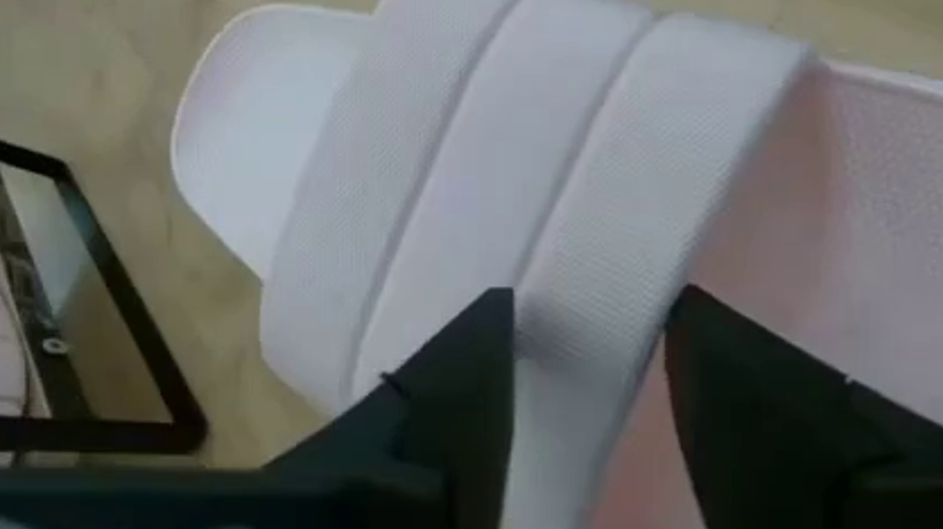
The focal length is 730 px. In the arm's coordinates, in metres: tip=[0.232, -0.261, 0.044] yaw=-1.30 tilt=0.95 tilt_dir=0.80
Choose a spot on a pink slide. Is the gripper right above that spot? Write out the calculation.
Pink slide: pixel (525, 134)
Going straight down, the gripper lands at: (586, 316)
Gap right in the image ≈ -0.003 m
Gap up in the image ≈ 0.026 m
Image right, in the arm's axes = (cos(yaw), sin(yaw)) = (cos(-1.30), sin(-1.30)) = (0.267, -0.964)
Image up, in the arm's axes = (-sin(yaw), cos(yaw)) = (0.964, 0.267)
Move = gap right · image right + gap up · image up = -0.003 · (0.267, -0.964) + 0.026 · (0.964, 0.267) = (0.024, 0.010) m
Goal = tip + move = (0.232, -0.261) + (0.024, 0.010) = (0.256, -0.251) m
Distance to move = √(0.024² + 0.010²) = 0.026 m
Lined up (within 0.02 m)? 0.026 ≥ 0.02, so no
